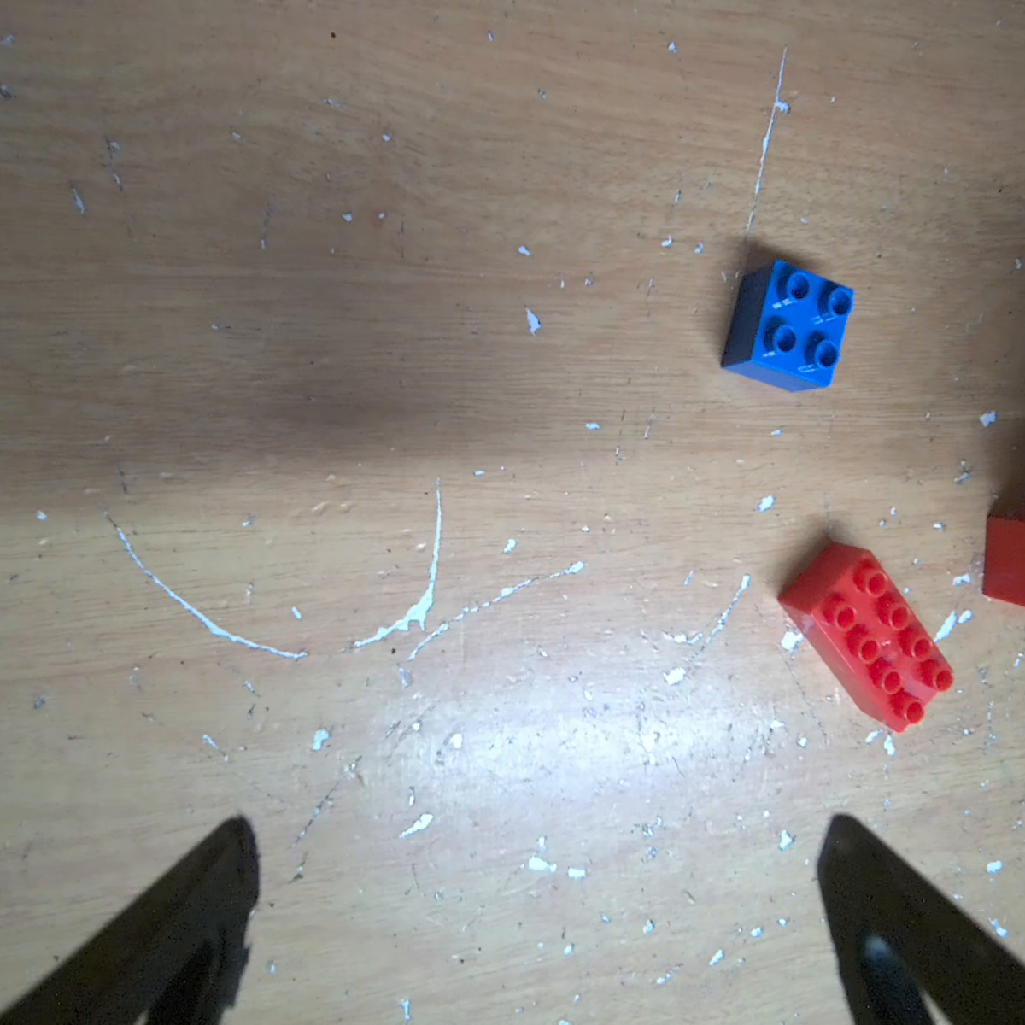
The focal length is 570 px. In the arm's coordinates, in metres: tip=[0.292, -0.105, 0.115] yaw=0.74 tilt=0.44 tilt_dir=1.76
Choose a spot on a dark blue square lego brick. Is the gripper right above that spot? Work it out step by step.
Dark blue square lego brick: at (793, 307)
Going straight down, the gripper lands at: (442, 636)
Error right in the picture: about 0.115 m
Error up in the picture: about 0.105 m
Picture right, in the arm's axes = (cos(yaw), sin(yaw)) = (cos(0.74), sin(0.74)) = (0.738, 0.674)
Picture up, in the arm's axes = (-sin(yaw), cos(yaw)) = (-0.674, 0.738)
Move = error right * picture right + error up * picture up = 0.115 * (0.738, 0.674) + 0.105 * (-0.674, 0.738) = (0.014, 0.155) m
New position = tip + move = (0.292, -0.105) + (0.014, 0.155) = (0.306, 0.050) m
Length of the move = sqrt(0.014^2 + 0.155^2) = 0.156 m
Lined up (within 0.02 m)? 0.156 >= 0.02, so no
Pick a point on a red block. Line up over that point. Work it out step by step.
Red block: at (845, 603)
Going straight down, the gripper lands at: (442, 636)
Error right in the picture: about 0.143 m
Error up in the picture: about 0.009 m
Picture right, in the arm's axes = (cos(yaw), sin(yaw)) = (cos(0.74), sin(0.74)) = (0.738, 0.674)
Picture up, in the arm's axes = (-sin(yaw), cos(yaw)) = (-0.674, 0.738)
Move = error right * picture right + error up * picture up = 0.143 * (0.738, 0.674) + 0.009 * (-0.674, 0.738) = (0.099, 0.103) m
New position = tip + move = (0.292, -0.105) + (0.099, 0.103) = (0.391, -0.002) m
Length of the move = sqrt(0.099^2 + 0.103^2) = 0.143 m
Lined up before moving (within 0.02 m)? 0.143 >= 0.02, so no
